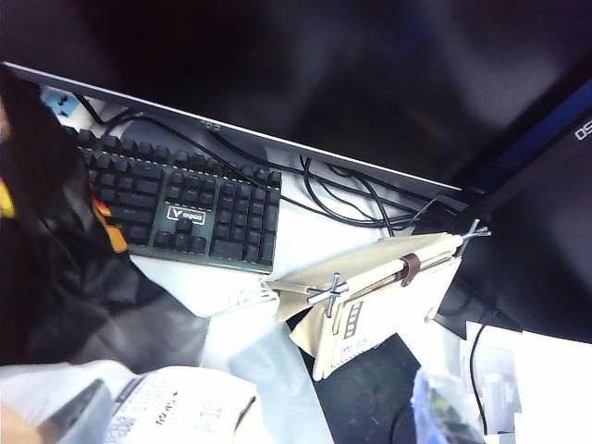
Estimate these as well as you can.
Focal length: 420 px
- Checking alignment with the keyboard at <179, 207>: does the arm go left or right? Tell me briefly.
- For the keyboard at <179, 207>, it's left.
- If the gripper moves 0.8 metres in the direction it points, is it still short of the keyboard at <179, 207>, or not?
- no
